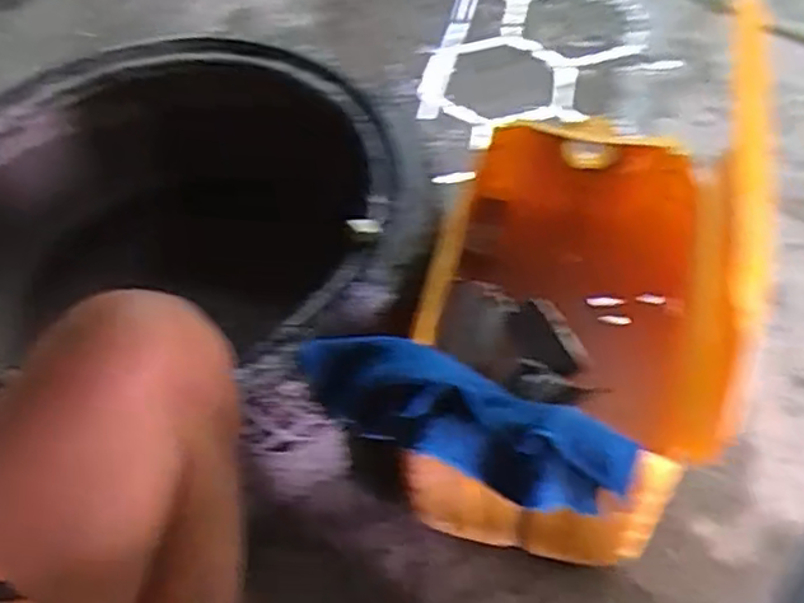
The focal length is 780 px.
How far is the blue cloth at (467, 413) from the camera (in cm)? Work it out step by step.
Endpoints: (298, 348), (629, 489)
Physical size ≈ 28.8 cm
Size in pixels = √((629 − 298)² + (489 − 348)²) = 360 px
Distance = focal length × physical size ÷ size in pixels = 780 × 28.8 ÷ 360 = 62.4 cm
